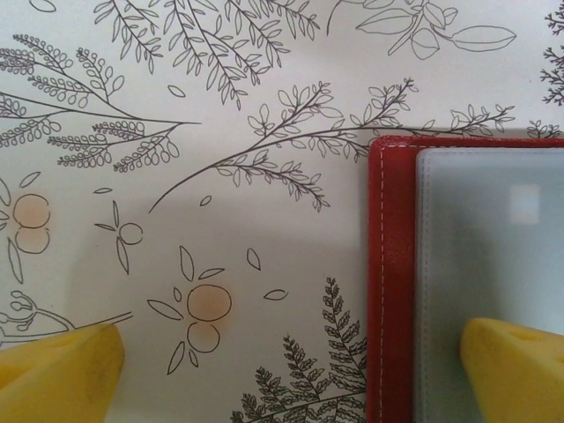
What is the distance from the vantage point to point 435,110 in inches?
4.13

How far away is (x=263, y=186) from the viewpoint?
0.334 feet

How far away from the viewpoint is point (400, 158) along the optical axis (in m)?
0.10

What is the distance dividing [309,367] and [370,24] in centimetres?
10.5

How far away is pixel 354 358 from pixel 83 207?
91 millimetres

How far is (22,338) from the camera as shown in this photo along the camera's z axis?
97 millimetres

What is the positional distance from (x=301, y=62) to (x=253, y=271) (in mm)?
65

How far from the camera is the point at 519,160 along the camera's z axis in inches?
3.75

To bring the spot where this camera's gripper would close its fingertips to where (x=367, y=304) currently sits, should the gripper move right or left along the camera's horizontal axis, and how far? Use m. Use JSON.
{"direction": "right", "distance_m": 0.023}

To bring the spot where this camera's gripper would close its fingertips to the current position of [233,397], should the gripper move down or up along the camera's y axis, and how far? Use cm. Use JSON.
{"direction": "down", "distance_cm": 1.9}

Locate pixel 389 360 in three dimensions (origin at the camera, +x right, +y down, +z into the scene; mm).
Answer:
(30, 43, 100)

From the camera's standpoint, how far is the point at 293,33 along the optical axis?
0.342 ft

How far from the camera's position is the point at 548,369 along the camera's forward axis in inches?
2.52

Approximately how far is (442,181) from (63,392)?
104 mm

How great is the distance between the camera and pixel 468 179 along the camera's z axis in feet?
0.31

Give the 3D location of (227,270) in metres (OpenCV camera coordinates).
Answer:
(-0.017, 0.017, 0.101)

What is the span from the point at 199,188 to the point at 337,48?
0.06m

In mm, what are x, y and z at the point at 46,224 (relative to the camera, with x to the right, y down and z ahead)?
(-70, 4, 99)

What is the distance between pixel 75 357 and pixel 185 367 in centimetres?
3.2

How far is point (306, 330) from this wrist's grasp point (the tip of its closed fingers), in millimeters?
8

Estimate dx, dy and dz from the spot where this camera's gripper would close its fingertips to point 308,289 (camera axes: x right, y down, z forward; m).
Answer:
(0.005, -0.012, 0.008)

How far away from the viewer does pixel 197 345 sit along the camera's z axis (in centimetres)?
9.9
